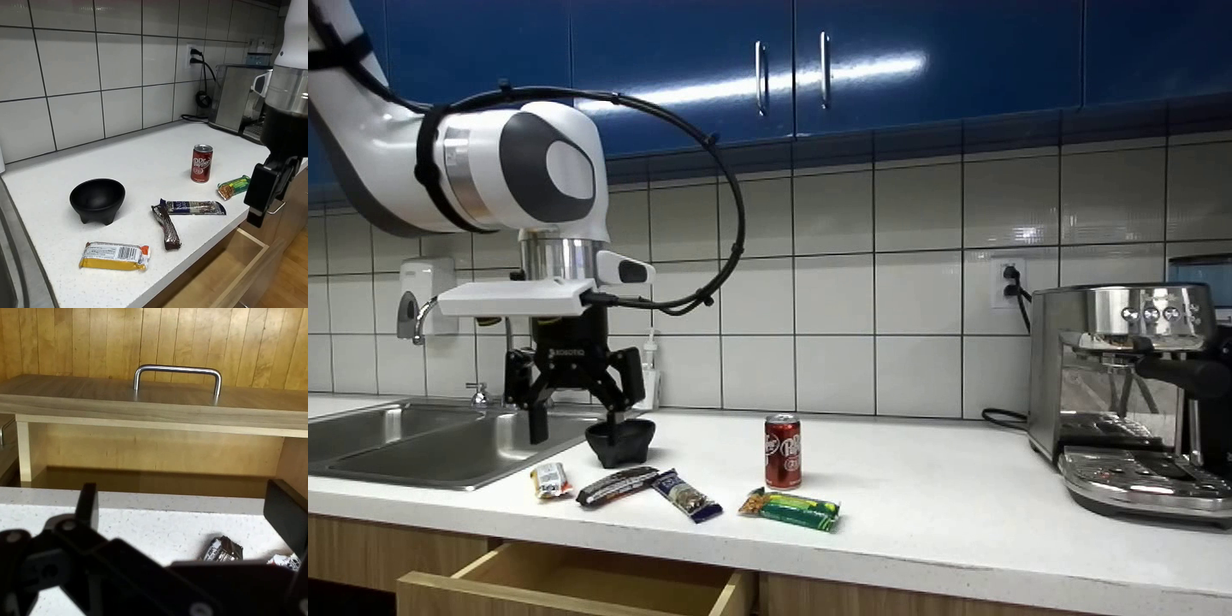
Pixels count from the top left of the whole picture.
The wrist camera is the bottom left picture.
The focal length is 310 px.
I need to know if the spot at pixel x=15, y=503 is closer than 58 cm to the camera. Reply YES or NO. YES.
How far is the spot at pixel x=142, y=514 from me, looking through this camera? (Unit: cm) 31.7 cm.
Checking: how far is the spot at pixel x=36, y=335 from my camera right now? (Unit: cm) 100.8 cm.
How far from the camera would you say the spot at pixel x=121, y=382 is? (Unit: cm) 42.7 cm.
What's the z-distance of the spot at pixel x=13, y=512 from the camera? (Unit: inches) 11.9 in.
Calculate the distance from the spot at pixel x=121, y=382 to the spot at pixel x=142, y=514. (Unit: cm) 19.9 cm.
